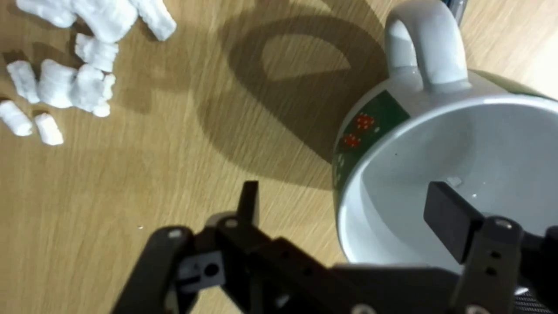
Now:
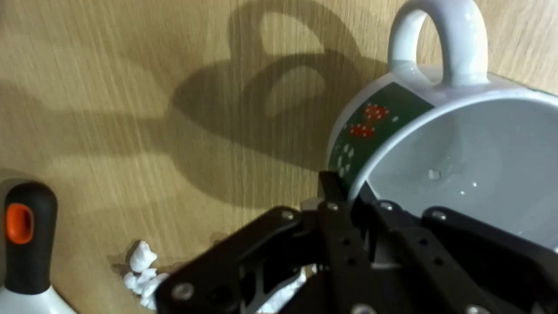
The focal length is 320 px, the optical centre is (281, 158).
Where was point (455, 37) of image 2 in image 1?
moved
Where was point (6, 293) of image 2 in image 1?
out of view
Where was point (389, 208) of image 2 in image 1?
on the gripper
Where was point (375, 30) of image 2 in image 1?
out of view
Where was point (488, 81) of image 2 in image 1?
moved
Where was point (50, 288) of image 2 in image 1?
out of view
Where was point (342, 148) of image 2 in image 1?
moved
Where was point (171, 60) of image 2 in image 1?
out of view
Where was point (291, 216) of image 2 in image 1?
on the gripper
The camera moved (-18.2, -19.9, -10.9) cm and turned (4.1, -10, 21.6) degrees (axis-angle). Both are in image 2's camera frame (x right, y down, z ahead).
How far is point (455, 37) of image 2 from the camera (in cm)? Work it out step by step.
In image 1: it moved, so can't triangulate
Depth by eye: about 12.5 cm
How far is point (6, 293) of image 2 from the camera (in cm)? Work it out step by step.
In image 1: out of view, so can't triangulate
Depth by eye: about 28.0 cm
